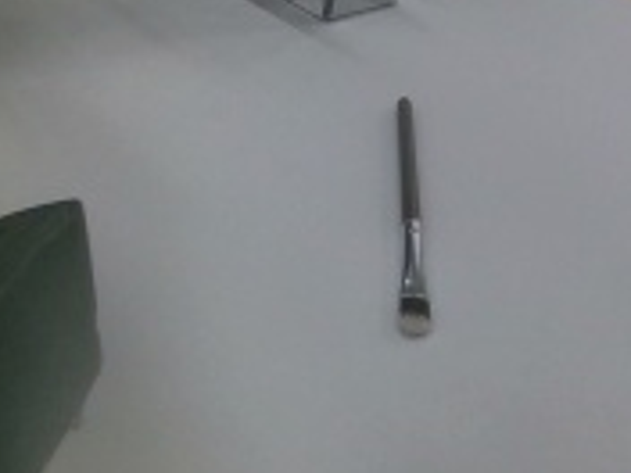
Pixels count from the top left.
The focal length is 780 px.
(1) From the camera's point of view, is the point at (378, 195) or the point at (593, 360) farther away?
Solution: the point at (378, 195)
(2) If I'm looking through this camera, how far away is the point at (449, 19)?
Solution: approximately 18.0 inches
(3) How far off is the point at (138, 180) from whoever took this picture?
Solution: approximately 12.9 inches
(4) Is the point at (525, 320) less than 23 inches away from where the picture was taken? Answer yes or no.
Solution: yes
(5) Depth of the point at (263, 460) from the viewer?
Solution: approximately 8.6 inches
